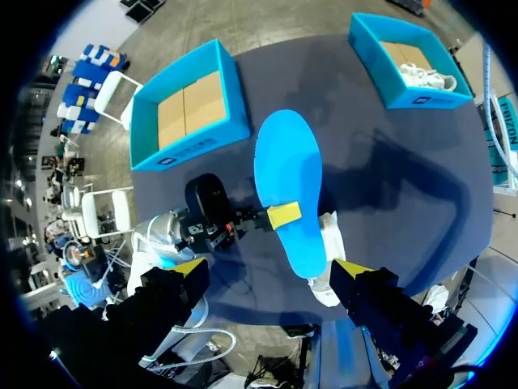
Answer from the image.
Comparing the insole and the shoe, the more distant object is the shoe.
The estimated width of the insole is 80 millimetres.
